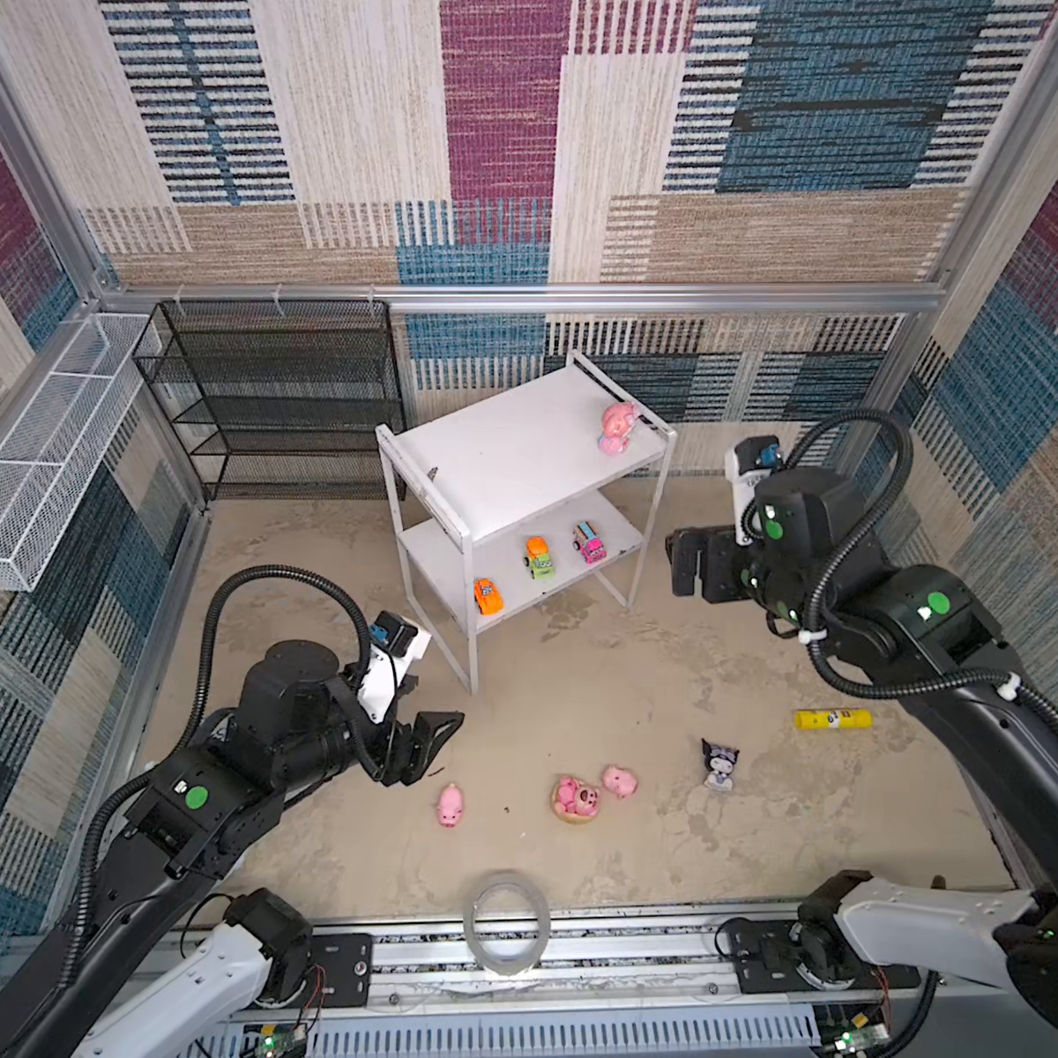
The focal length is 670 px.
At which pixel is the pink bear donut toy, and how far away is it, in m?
(575, 801), 0.837 m
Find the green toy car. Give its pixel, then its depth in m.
(537, 558), 0.882 m
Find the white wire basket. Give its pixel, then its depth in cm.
(3, 531), 72.0 cm
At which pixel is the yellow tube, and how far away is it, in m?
(806, 720), 0.914 m
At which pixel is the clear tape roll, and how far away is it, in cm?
(532, 891), 77.5 cm
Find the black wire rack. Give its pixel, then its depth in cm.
(266, 398), 112.0 cm
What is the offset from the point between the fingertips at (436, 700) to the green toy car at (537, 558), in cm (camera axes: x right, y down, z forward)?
11.6, -14.4, 19.1
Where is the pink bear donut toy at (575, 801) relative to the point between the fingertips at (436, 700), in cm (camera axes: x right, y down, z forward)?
16.1, 16.0, 14.7
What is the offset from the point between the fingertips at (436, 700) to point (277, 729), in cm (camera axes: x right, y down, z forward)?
-10.1, -2.3, -19.6
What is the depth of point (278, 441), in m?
1.182
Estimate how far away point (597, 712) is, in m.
0.941
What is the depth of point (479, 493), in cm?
75.3
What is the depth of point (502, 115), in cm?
79.3
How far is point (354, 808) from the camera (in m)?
0.866
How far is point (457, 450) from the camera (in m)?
0.803
